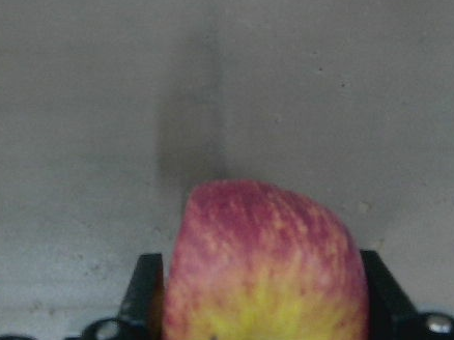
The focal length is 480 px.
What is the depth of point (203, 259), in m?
0.116
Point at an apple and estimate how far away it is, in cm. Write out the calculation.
Position in the image: (267, 279)
Edge pixels: (171, 266), (362, 266)
Span in the image = 362 − 171 = 191 px
Physical span ≈ 4.9 cm
Depth = focal length × physical span ÷ span in the image = 480 × 4.9 ÷ 191 = 12.3 cm
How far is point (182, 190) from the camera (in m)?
0.167
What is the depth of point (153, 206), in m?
0.167
